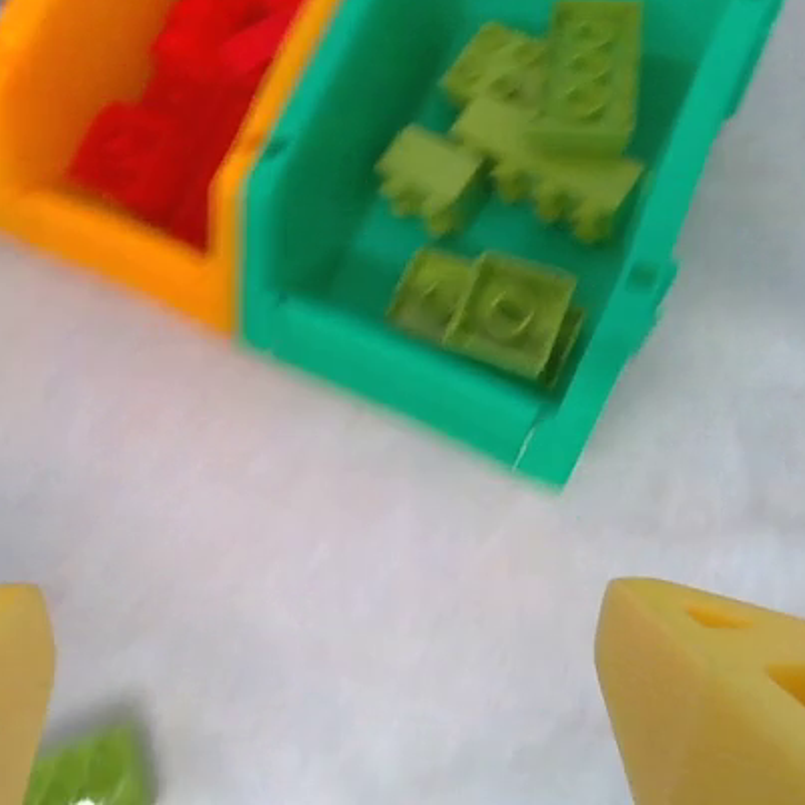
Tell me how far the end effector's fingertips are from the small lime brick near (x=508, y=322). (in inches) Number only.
6.9
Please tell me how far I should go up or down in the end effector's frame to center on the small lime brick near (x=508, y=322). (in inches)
down: 1.5
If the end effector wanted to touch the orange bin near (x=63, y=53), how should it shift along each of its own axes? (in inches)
left: 3.9, then up: 1.3, then forward: 10.0
